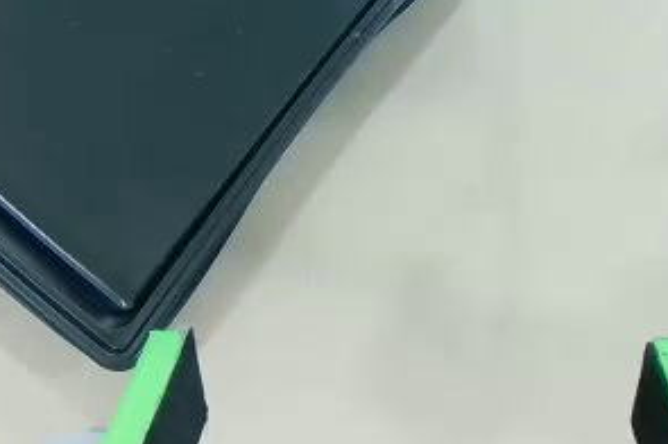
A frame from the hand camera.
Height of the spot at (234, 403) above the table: 0.0cm.
